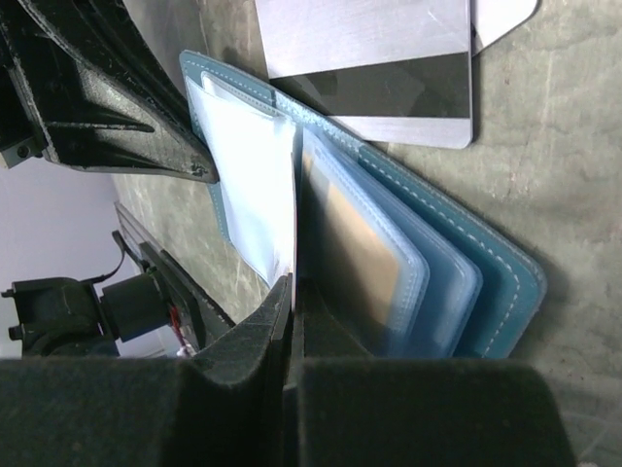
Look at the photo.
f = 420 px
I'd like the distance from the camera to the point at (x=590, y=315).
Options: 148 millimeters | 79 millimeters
79 millimeters
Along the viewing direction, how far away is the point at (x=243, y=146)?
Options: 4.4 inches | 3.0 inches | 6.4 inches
6.4 inches
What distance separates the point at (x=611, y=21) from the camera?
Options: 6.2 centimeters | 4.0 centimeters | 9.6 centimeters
6.2 centimeters
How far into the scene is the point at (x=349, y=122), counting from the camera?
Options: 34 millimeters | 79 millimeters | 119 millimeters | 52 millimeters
119 millimeters
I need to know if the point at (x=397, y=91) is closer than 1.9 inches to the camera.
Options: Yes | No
No
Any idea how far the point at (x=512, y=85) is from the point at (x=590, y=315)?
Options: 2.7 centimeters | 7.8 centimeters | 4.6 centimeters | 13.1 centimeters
4.6 centimeters
